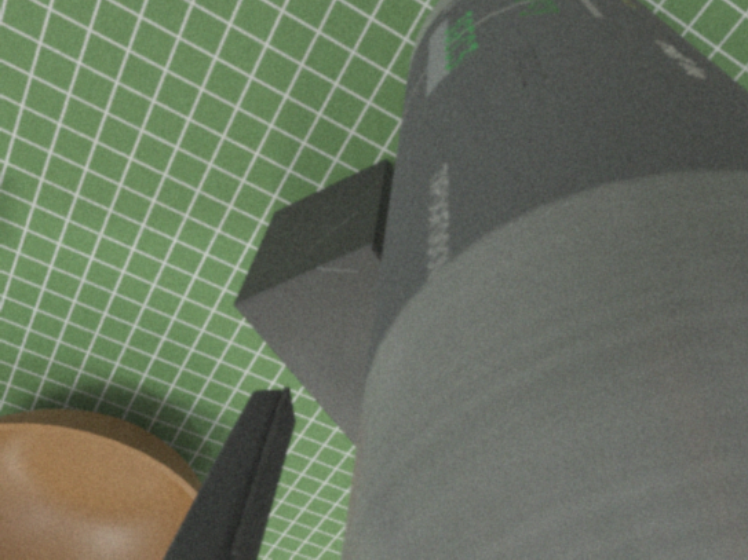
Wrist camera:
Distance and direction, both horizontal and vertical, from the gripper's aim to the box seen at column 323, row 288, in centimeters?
Jog 3.2 centimetres left and 1.8 centimetres up.
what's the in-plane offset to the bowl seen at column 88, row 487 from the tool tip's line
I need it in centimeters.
Move the gripper 14.9 centimetres left and 11.5 centimetres down.
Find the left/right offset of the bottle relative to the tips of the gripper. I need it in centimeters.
Maybe 1.0 centimetres right.
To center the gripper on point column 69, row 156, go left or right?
The answer is left.
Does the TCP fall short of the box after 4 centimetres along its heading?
no
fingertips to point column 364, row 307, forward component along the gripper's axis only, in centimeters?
Estimated 2.0 centimetres.
